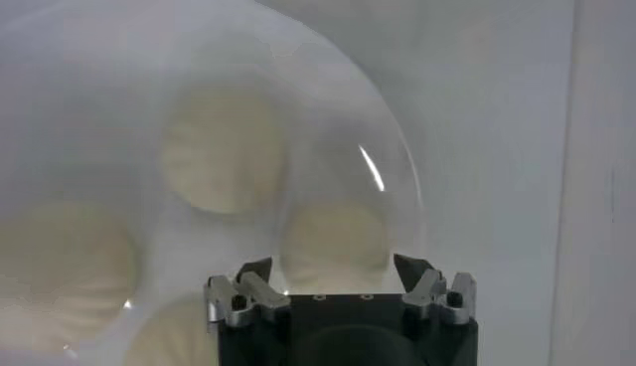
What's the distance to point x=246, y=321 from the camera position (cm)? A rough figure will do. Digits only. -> 14
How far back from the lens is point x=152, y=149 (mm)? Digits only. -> 207
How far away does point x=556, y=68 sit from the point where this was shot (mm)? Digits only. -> 326
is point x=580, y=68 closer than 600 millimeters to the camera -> yes
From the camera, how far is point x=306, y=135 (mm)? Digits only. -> 234
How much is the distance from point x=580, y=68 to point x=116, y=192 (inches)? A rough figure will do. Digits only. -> 17
